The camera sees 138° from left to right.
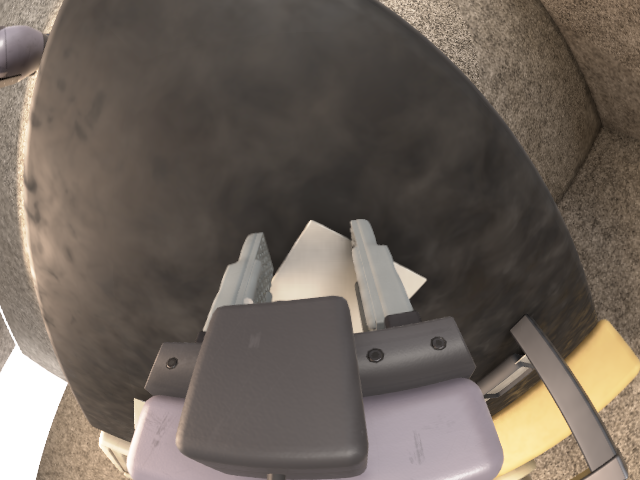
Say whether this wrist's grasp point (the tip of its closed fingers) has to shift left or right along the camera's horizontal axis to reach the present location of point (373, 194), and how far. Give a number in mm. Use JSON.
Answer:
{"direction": "right", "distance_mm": 41}

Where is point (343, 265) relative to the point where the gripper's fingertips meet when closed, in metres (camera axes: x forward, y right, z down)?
(0.008, 0.021, 0.012)

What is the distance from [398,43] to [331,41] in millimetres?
39

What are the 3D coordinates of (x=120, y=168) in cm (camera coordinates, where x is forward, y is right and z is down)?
(13.4, -13.0, -4.7)

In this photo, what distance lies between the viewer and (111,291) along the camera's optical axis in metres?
0.18

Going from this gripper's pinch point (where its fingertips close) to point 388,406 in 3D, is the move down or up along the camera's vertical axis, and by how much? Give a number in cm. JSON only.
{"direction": "down", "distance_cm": 3.4}

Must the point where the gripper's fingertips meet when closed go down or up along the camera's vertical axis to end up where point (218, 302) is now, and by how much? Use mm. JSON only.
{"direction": "down", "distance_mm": 23}

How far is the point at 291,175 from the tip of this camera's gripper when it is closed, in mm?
44

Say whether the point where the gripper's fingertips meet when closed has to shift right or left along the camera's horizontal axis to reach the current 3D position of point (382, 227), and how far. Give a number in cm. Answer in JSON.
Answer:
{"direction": "right", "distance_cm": 5.0}

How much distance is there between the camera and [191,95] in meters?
0.12

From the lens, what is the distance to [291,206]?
6.49 inches

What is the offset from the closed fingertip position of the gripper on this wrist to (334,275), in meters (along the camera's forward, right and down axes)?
(0.011, 0.015, 0.019)

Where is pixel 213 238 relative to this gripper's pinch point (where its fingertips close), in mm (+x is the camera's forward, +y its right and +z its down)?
(12, -66, -5)

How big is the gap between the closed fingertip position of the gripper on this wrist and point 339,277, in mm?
31

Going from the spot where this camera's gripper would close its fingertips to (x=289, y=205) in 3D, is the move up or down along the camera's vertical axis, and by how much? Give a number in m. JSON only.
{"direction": "up", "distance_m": 0.025}

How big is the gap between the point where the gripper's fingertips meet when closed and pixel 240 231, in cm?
4.9

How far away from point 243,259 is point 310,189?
61mm

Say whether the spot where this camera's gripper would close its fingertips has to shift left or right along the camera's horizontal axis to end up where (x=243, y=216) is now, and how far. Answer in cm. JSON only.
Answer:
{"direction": "left", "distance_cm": 4.3}

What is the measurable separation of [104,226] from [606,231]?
1931 millimetres

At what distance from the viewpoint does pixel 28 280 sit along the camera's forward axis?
1.09m
